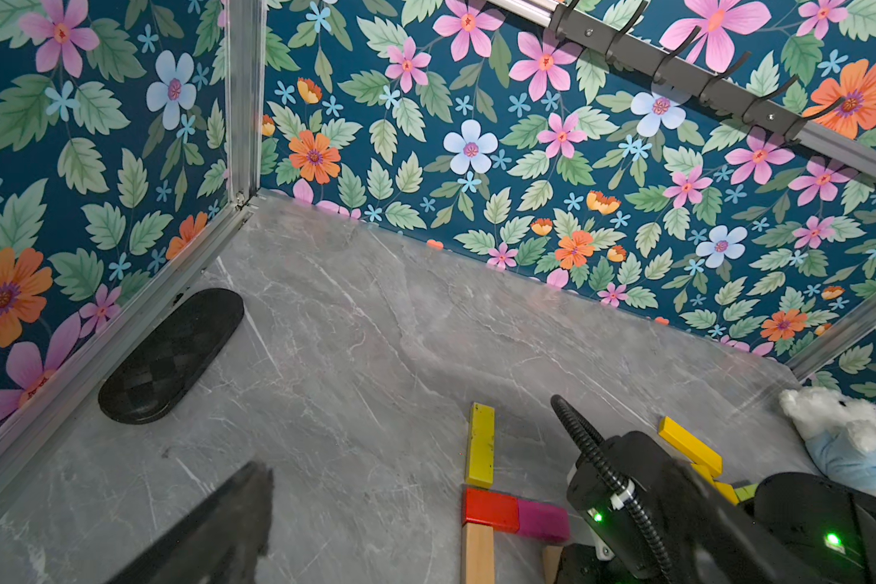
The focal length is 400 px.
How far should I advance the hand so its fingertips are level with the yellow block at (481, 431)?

27.3 centimeters.

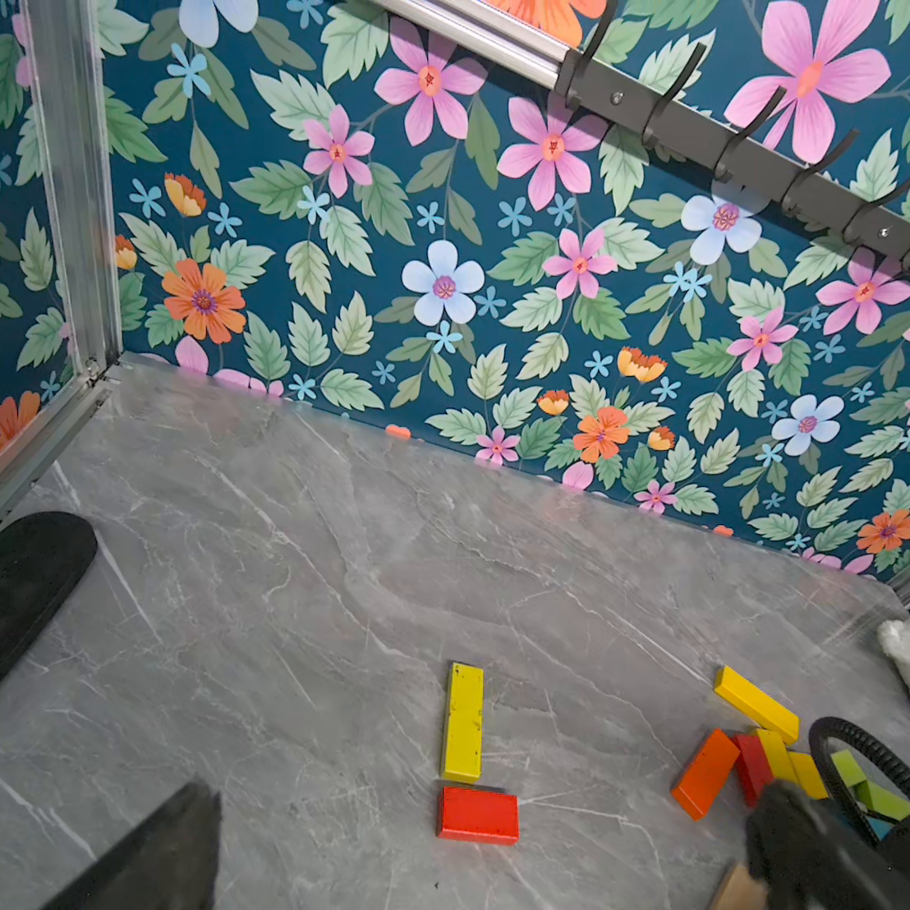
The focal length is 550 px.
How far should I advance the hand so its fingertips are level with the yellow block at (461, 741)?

24.7 centimeters.

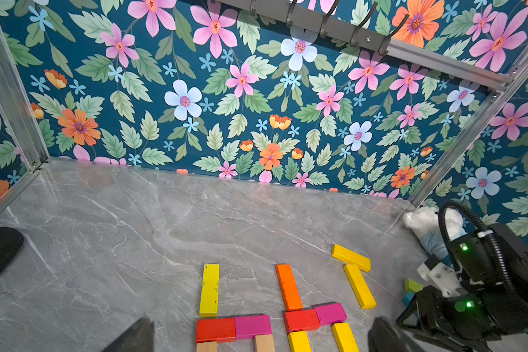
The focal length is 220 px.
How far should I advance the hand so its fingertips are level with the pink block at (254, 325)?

18.2 centimeters.

